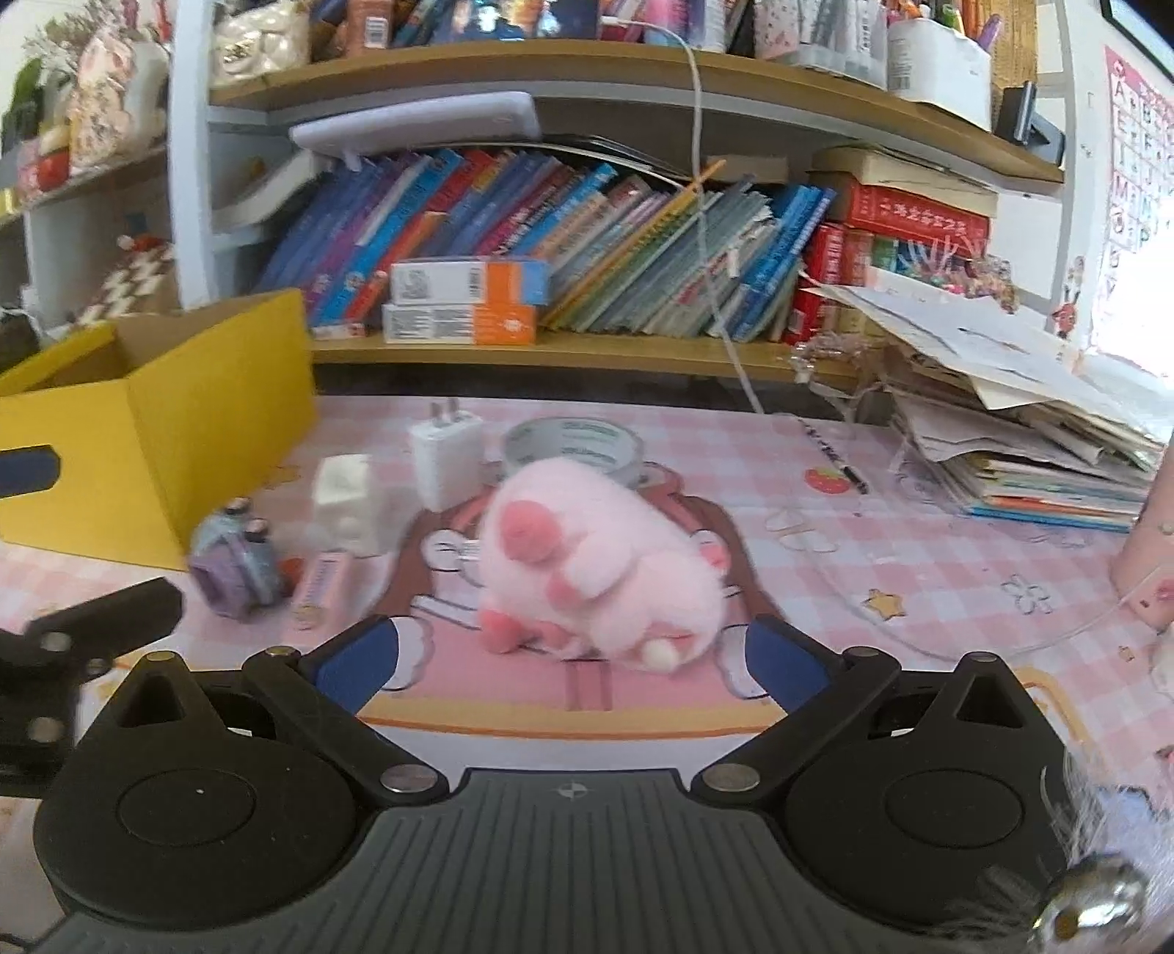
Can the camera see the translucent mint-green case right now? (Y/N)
N
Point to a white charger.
(445, 455)
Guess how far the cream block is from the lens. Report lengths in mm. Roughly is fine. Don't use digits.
two hundred seventy-one millimetres
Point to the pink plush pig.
(595, 565)
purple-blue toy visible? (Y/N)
Y
